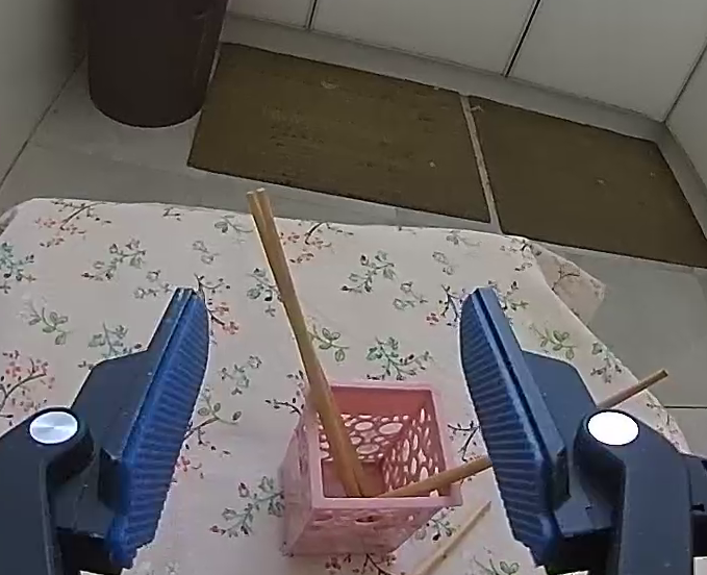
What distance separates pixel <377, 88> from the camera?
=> 1.197 m.
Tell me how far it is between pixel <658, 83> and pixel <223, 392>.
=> 1.165 m.
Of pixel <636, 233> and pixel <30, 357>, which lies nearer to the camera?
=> Pixel <30, 357>.
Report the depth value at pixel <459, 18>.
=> 1.099 m.
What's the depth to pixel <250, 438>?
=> 0.415 m.
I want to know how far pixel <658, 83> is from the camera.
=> 1.198 m.
